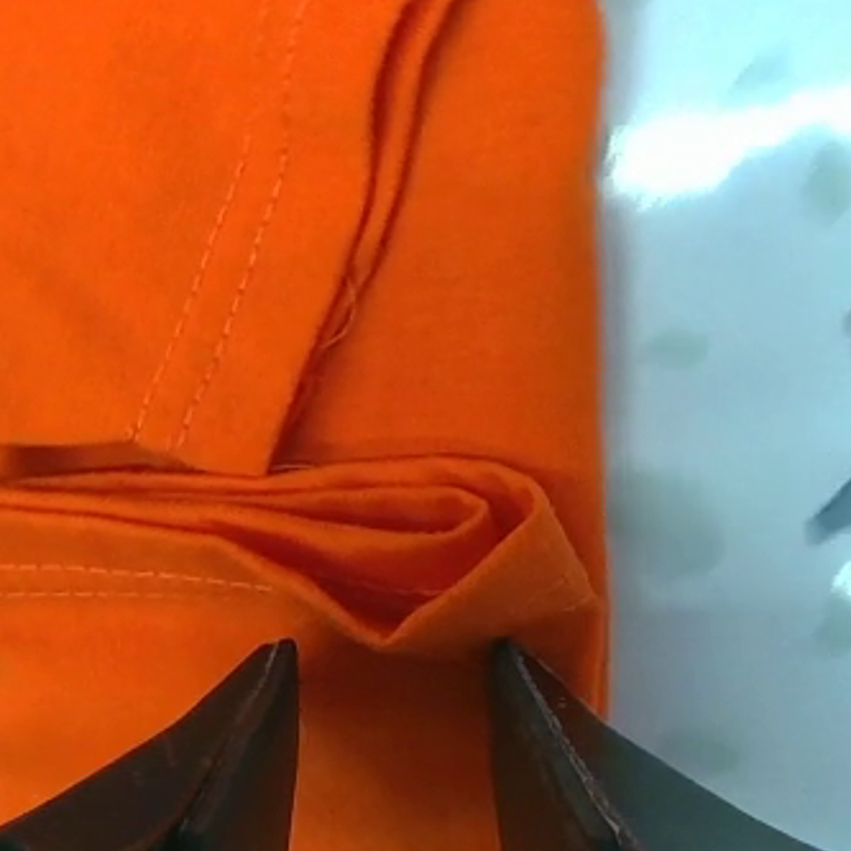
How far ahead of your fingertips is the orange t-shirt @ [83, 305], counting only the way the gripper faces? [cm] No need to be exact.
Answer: Close to 7 centimeters.
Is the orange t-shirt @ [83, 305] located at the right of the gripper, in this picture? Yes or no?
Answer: No.
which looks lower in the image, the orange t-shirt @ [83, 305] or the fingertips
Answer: In the image, the fingertips appear lower than the orange t-shirt @ [83, 305].
